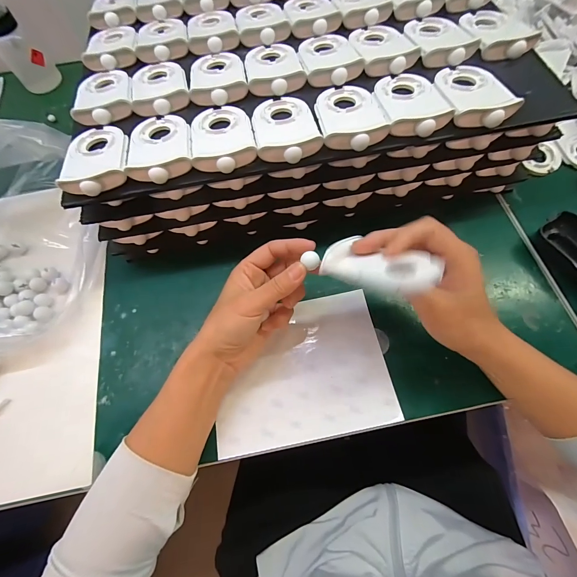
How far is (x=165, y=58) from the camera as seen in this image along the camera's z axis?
35.1 cm

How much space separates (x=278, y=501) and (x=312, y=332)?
278 mm

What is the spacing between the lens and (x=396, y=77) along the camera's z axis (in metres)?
0.310

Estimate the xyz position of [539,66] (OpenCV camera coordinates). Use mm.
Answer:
(257, -227, 316)

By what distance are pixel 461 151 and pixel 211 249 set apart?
0.942 feet

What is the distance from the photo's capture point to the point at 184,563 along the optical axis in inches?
18.03

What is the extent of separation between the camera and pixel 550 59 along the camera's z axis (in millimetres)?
419

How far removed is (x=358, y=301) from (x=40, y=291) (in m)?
0.369

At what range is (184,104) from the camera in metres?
0.319

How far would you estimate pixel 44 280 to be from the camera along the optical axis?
1.203 ft

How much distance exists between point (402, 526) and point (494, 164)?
1.334 feet

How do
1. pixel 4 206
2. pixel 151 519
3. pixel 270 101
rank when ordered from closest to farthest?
pixel 151 519 → pixel 270 101 → pixel 4 206

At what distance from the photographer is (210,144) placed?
28.3 centimetres

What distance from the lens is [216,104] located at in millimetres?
311

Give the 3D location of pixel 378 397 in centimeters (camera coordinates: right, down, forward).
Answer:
(8.6, 10.4, 29.5)

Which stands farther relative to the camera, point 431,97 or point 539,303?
point 539,303

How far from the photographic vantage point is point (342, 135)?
0.892 feet

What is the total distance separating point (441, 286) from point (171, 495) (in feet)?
0.876

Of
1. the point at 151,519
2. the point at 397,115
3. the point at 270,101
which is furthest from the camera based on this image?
the point at 270,101

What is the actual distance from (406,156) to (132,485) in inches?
14.73

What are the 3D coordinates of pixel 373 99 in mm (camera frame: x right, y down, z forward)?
(81, -181, 295)

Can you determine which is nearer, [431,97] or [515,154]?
[431,97]

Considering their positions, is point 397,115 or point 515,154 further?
point 515,154
